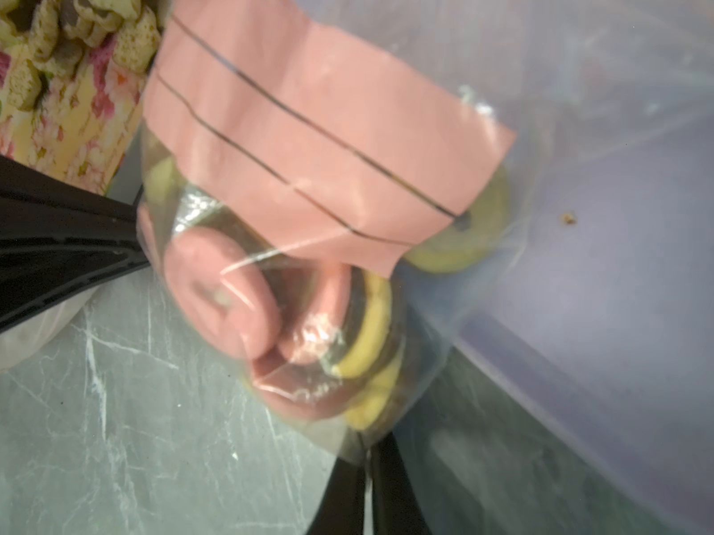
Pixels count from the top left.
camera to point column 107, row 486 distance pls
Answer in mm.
157 mm.

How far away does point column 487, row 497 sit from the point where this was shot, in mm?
86 mm.

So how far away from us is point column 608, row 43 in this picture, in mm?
79 mm.

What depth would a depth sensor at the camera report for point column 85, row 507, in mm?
164 mm.

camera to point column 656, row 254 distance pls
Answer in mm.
73 mm.

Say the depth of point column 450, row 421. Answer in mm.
91 mm.

